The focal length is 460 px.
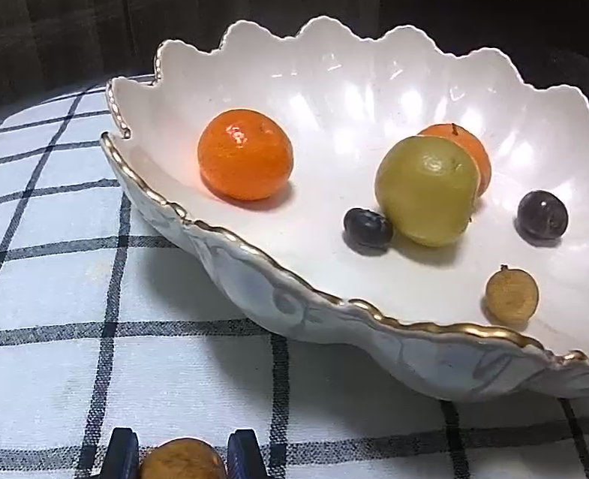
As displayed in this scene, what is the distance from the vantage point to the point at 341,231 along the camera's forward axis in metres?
0.213

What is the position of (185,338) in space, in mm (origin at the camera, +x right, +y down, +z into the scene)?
(-40, 36, 162)

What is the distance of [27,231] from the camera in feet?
0.661

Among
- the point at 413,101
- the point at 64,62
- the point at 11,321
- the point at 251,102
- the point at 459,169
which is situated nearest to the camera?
the point at 11,321

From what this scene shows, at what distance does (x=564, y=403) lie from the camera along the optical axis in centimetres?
15.7

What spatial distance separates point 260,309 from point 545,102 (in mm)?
259

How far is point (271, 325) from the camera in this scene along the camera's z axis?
0.126 m

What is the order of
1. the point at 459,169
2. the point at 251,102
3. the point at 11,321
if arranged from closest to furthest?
the point at 11,321 → the point at 459,169 → the point at 251,102

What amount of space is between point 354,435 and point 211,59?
8.38 inches

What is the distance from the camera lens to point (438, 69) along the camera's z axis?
30.2cm

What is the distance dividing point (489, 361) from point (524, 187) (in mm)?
210

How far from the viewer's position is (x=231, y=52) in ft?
0.869

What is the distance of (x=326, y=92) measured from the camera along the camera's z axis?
296 mm

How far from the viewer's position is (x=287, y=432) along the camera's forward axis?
0.138m

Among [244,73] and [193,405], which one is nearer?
[193,405]

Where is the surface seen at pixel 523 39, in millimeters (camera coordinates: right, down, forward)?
(313, -270, 516)

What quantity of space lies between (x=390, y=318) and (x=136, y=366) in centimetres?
9.5

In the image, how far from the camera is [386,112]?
304 mm

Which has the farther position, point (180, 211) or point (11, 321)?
point (11, 321)

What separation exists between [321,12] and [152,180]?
0.637m

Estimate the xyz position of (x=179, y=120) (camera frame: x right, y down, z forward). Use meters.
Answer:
(-0.054, -0.060, 0.220)

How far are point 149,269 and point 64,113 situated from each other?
205 mm
